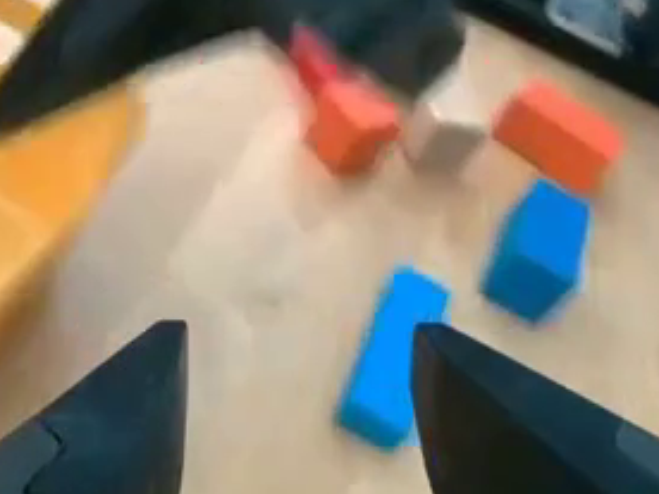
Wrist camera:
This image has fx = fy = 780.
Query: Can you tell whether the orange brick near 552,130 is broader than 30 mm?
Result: Yes.
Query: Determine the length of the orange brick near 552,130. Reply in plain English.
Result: Somewhere around 61 mm.
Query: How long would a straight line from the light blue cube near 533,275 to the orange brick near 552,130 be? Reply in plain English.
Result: 118 mm or so.
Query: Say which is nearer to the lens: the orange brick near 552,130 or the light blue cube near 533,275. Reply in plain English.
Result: the light blue cube
